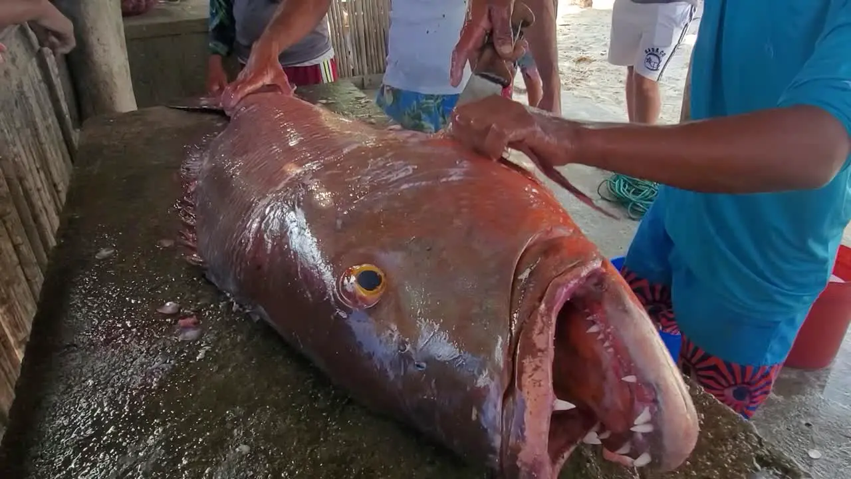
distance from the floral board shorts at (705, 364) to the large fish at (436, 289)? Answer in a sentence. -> In the real scene, the floral board shorts at (705, 364) and the large fish at (436, 289) are separated by 623 millimeters, point to point.
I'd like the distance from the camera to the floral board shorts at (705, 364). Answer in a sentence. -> The floral board shorts at (705, 364) sit 1352 millimeters from the camera.
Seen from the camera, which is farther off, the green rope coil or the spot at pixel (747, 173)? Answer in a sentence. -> When the green rope coil and the spot at pixel (747, 173) are compared by camera distance, the farther is the green rope coil.
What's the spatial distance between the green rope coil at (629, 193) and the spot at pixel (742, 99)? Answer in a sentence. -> A straight line from the green rope coil at (629, 193) to the spot at pixel (742, 99) would be 1772 millimeters long.
